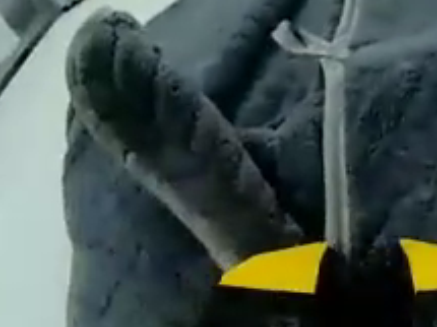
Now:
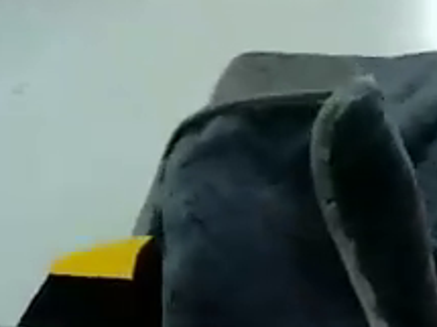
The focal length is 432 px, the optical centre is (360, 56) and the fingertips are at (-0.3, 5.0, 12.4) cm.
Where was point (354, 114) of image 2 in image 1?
[90, 60]
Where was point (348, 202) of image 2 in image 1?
[139, 148]
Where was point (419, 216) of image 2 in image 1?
[203, 118]
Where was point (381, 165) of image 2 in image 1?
[142, 99]
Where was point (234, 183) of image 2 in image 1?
[95, 174]
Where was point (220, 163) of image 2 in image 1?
[83, 162]
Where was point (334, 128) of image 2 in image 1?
[85, 87]
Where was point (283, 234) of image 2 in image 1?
[132, 200]
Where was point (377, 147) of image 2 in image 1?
[126, 83]
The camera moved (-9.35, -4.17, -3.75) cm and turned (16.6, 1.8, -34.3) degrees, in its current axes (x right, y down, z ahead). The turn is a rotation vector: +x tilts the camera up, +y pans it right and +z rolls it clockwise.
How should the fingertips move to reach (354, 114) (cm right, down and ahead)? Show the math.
In image 1: (90, 60)
Lens distortion: too large to triangulate
Depth ≈ 17.0 cm
Right of the camera = (x − centre x) × depth / focal length = (354 − 360) × 17.0 / 432 = -0.2 cm
Down from the camera = (y − centre y) × depth / focal length = (114 − 56) × 17.0 / 432 = 2.3 cm
Offset = (right, down, depth) − fingertips = (-0.2, 2.3, 17.0) − (-0.3, 5.0, 12.4) = (0.1, -2.7, 4.6) cm
If I closed now, would that point be between the fingertips? no
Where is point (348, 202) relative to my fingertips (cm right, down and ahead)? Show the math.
In image 1: (139, 148)
Lens distortion: too large to triangulate
Depth ≈ 16.4 cm
Right of the camera ≈ -0.5 cm
Down from the camera ≈ 5.8 cm
Offset = (right, down, depth) − fingertips = (-0.5, 5.8, 16.4) − (-0.3, 5.0, 12.4) = (-0.2, 0.8, 4.0) cm
If I closed now, would that point be between the fingertips? no
